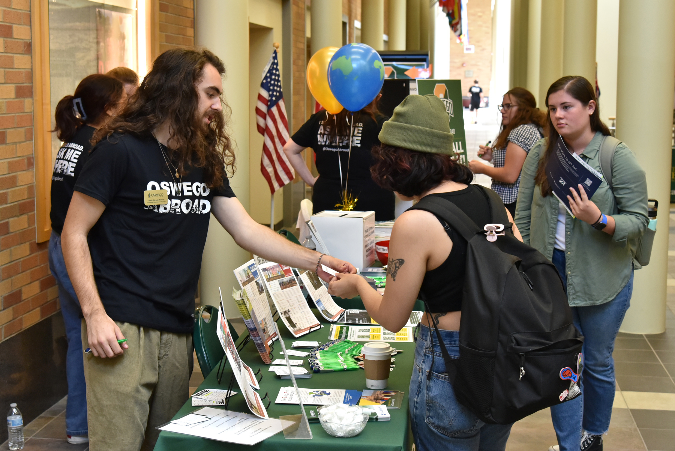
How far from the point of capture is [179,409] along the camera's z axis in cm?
207

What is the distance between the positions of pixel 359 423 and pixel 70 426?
2.14 m

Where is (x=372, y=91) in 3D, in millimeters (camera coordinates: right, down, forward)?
(236, -899, 4348)

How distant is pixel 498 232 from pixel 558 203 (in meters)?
1.30

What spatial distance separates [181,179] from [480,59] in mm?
44697

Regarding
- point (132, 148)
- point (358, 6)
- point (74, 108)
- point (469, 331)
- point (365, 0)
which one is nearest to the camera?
point (469, 331)

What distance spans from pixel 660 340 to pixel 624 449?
6.41 ft

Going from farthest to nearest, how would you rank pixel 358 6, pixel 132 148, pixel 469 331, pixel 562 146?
pixel 358 6, pixel 562 146, pixel 132 148, pixel 469 331

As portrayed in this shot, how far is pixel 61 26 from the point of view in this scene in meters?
3.79

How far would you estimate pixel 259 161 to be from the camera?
8.65 m

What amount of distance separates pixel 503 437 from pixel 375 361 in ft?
1.42

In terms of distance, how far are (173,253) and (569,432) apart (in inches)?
69.1

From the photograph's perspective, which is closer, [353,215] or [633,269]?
[633,269]

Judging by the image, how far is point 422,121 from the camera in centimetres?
170

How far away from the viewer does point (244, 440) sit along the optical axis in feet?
5.35

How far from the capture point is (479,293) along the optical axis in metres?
1.57

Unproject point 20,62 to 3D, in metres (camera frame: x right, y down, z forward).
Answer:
(-1.63, -0.83, 3.32)

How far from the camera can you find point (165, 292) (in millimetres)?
1972

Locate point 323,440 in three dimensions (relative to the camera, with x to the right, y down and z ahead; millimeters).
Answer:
(-35, 553, 1663)

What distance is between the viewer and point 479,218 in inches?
66.7

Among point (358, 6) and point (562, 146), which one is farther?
point (358, 6)

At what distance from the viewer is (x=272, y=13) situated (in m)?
8.59
